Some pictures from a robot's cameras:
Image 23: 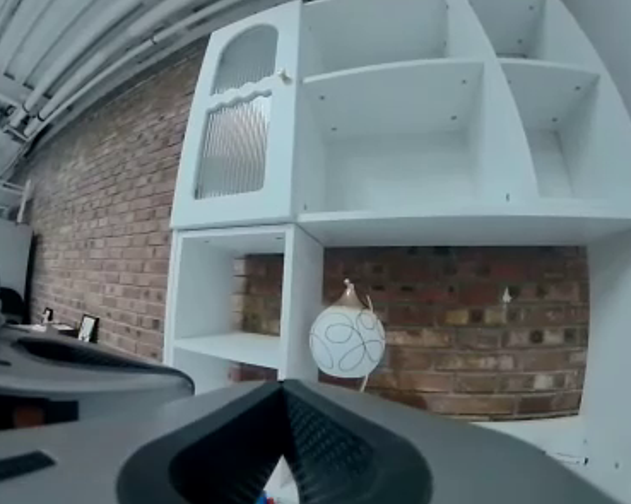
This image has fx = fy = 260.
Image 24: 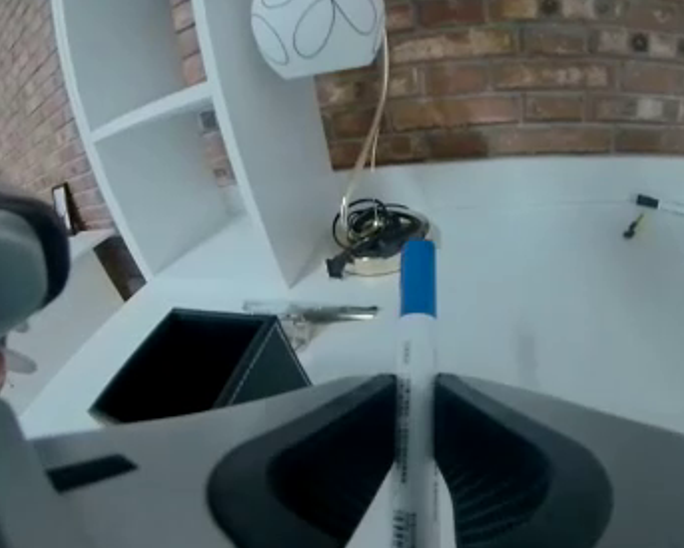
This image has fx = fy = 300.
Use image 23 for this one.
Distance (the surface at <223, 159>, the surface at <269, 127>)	123 millimetres
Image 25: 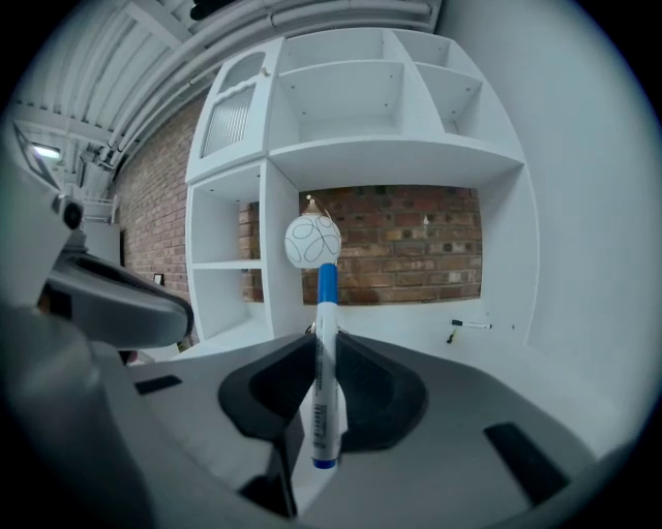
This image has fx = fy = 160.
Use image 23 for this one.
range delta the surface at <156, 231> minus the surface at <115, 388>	899 millimetres
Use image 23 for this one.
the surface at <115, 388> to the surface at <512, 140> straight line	580 millimetres
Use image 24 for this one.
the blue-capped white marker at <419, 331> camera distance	121 millimetres
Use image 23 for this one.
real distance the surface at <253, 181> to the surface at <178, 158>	767 millimetres
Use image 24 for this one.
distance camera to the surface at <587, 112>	364 millimetres
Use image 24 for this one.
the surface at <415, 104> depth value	472 millimetres
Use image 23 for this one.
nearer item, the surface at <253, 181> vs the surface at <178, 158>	the surface at <253, 181>
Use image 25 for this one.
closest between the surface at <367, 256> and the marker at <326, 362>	the marker at <326, 362>
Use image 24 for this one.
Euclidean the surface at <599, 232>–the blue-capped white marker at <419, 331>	396 millimetres
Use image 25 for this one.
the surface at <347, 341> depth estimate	95 millimetres
